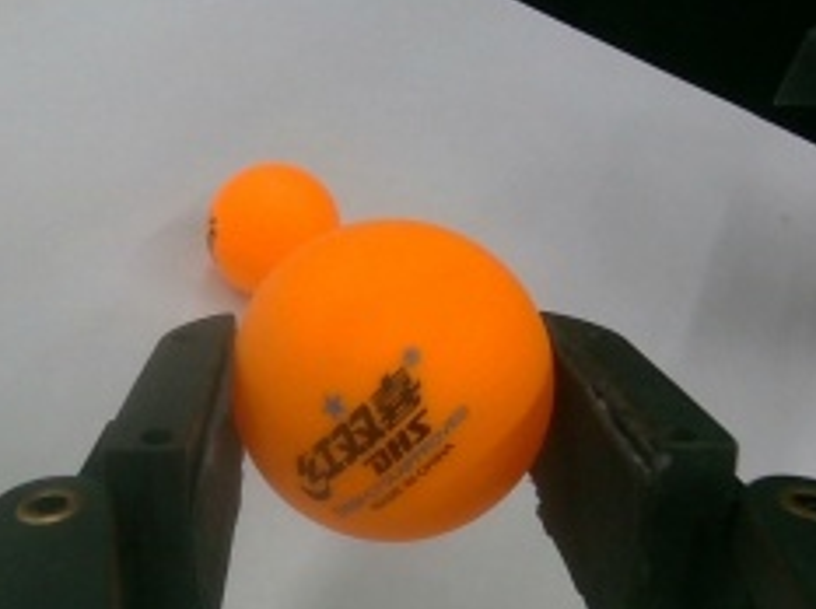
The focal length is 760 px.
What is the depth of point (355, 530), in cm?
7.6
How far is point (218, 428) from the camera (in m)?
0.08
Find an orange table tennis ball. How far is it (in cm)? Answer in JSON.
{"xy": [390, 344], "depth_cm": 6.9}
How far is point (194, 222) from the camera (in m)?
0.26
